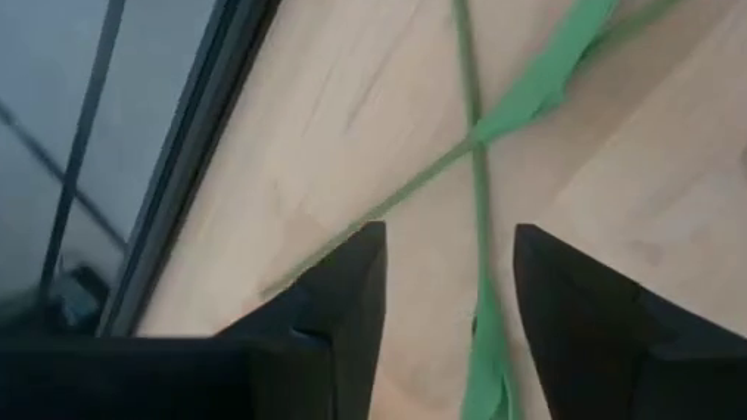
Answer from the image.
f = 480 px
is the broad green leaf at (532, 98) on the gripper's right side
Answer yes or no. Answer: yes
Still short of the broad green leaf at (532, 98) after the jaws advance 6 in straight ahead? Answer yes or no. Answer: no
